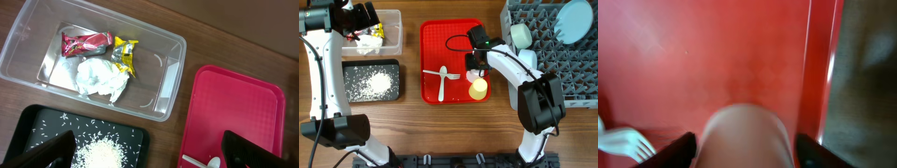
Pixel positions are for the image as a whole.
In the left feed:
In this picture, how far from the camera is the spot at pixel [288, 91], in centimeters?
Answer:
The camera is 47.9 centimeters from the spot at pixel [288, 91].
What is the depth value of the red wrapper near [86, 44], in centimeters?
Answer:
34.7 centimeters, roughly.
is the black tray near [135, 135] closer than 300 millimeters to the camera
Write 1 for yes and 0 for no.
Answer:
0
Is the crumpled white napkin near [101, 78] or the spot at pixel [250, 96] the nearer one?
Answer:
I'd say the crumpled white napkin near [101, 78].
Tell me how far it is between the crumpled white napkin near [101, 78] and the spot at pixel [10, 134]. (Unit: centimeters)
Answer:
22.8 centimeters or so.
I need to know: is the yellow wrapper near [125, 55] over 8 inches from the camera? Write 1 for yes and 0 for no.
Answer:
1
